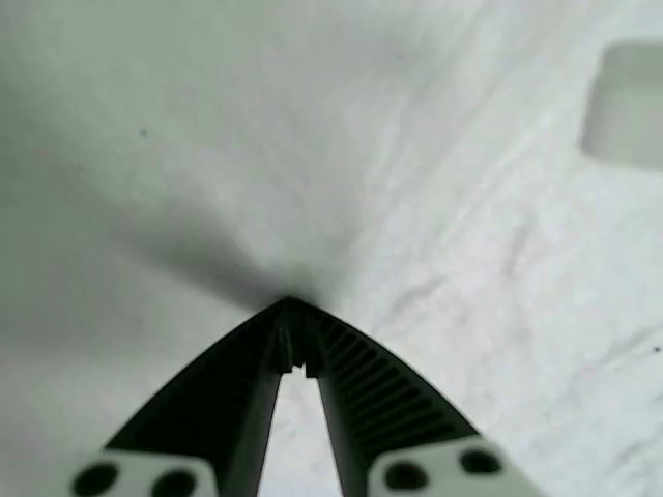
| the surface at [73, 224] compared to the surface at [225, 55], nearer | The surface at [225, 55] |
| nearest to cam (the surface at [181, 282]|the surface at [535, 18]) | The surface at [535, 18] |
| farthest of the surface at [267, 378] and the surface at [56, 389] | The surface at [56, 389] |
| the surface at [478, 478] depth (from camera) | 7.2cm |
| distance the surface at [478, 478] to the surface at [181, 282] | 10.1cm |
